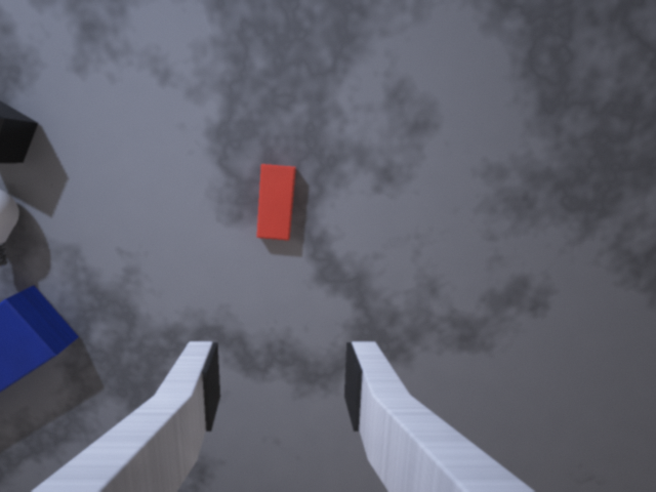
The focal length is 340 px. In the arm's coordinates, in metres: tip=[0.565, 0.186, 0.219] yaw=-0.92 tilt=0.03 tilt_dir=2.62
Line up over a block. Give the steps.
Block: at (276, 202)
Where the gripper would land: (287, 262)
Gap right in the image ≈ -0.007 m
Gap up in the image ≈ 0.045 m
Image right, in the arm's axes = (cos(yaw), sin(yaw)) = (cos(-0.92), sin(-0.92)) = (0.606, -0.796)
Image up, in the arm's axes = (-sin(yaw), cos(yaw)) = (0.796, 0.606)
Move = gap right × image right + gap up × image up = -0.007 × (0.606, -0.796) + 0.045 × (0.796, 0.606) = (0.032, 0.033) m
Target = tip + move = (0.565, 0.186) + (0.032, 0.033) = (0.597, 0.219) m
Length of the move = √(0.032² + 0.033²) = 0.046 m
Already lined up (within 0.02 m)? 0.046 ≥ 0.02, so no
